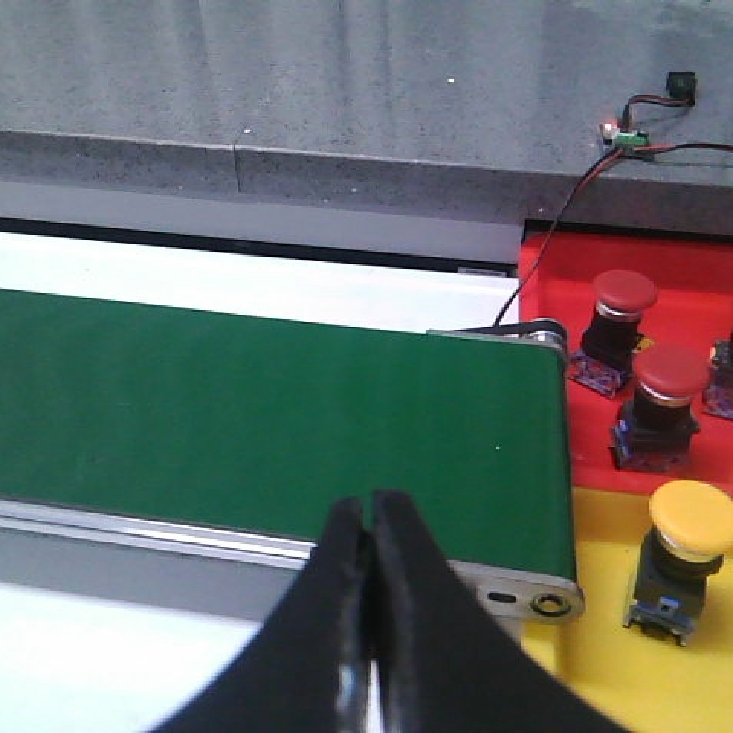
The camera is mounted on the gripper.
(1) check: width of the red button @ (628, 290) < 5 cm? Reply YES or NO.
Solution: YES
